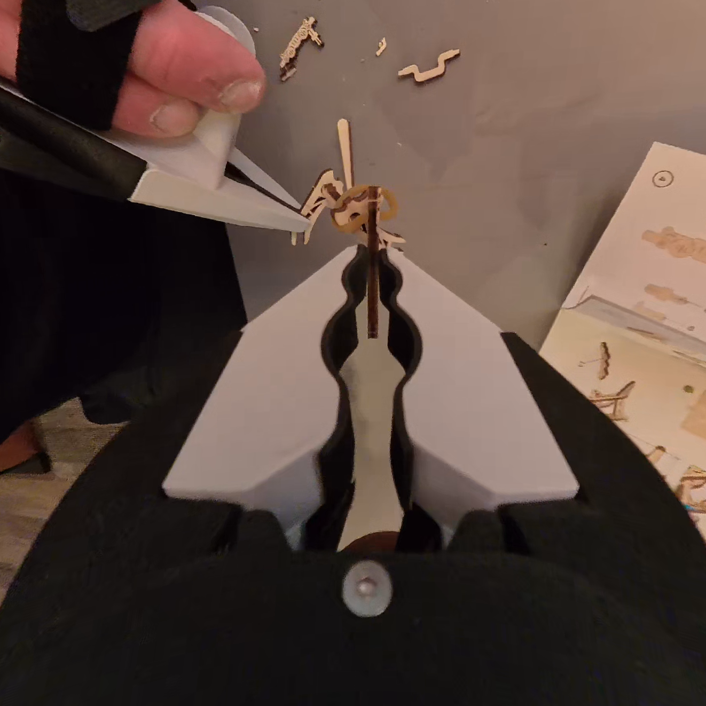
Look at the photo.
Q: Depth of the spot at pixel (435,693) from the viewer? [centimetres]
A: 4.7
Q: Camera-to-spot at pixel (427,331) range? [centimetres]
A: 9.5
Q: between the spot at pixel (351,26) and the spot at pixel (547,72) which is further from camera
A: spot at pixel (351,26)
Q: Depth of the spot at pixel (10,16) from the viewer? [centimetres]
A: 9.3
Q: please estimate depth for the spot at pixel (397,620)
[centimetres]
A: 5.2
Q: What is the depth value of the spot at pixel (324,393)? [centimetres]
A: 8.2
